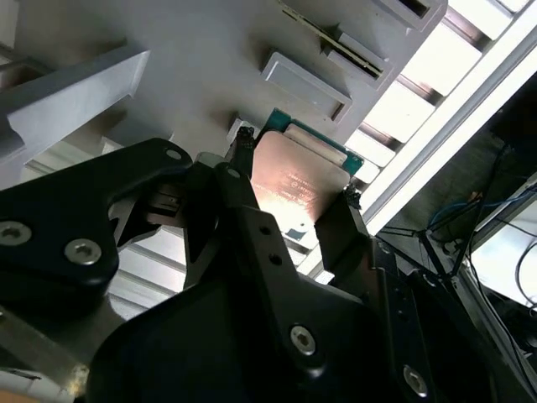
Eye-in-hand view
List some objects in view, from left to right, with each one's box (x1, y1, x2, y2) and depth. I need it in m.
1. gray metal bracket: [0, 45, 149, 189], 0.122 m
2. green circuit board: [258, 108, 364, 176], 0.133 m

